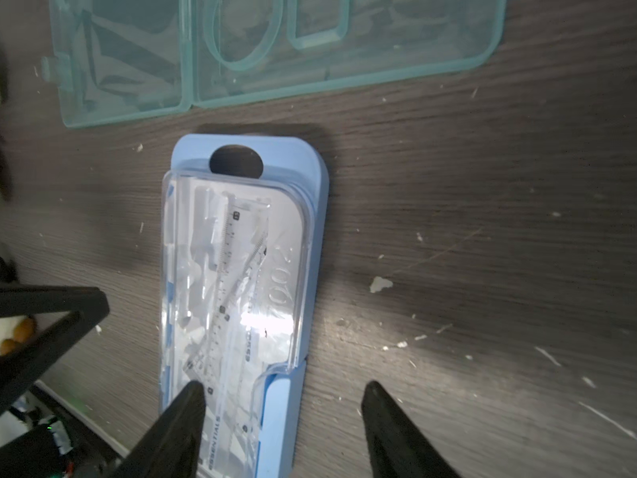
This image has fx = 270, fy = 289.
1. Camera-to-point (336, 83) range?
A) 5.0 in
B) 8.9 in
A) 5.0 in
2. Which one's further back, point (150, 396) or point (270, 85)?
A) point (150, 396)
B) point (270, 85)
A) point (150, 396)
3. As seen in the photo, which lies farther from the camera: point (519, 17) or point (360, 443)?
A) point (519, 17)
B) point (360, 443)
B) point (360, 443)
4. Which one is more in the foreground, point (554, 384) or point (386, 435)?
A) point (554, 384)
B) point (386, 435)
B) point (386, 435)
